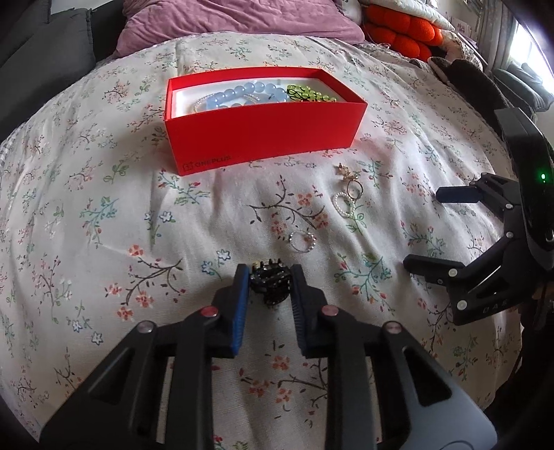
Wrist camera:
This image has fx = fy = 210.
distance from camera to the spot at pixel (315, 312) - 7.7 cm
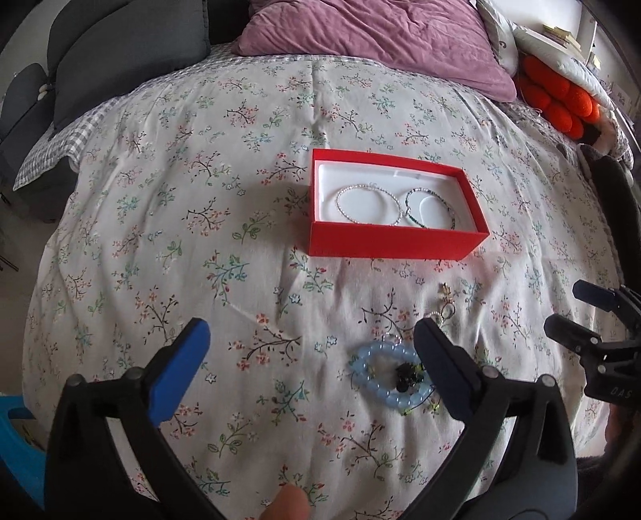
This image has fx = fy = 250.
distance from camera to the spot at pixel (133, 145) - 34.3 cm
